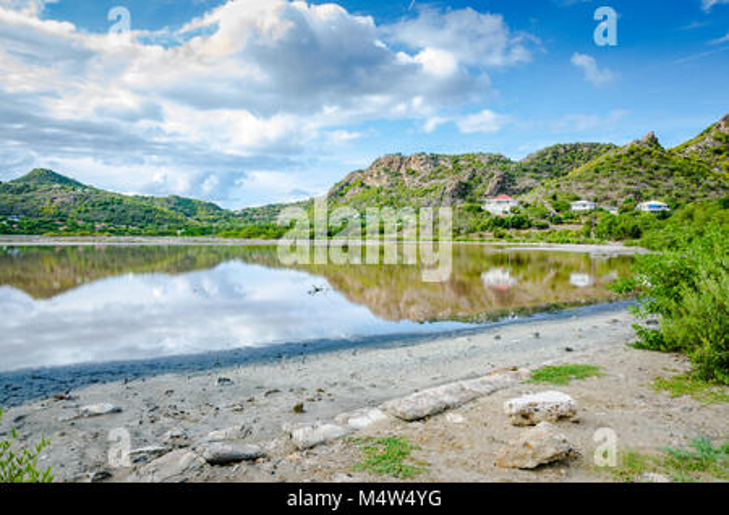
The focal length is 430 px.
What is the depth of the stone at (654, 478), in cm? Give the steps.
Edges: (641, 479), (671, 479)
Actual size: about 30.6 cm
Size in pixels = 671 - 641 = 30 px
Depth = focal length * actual size / size in pixels = 430 * 30.6 / 30 = 438.6 cm
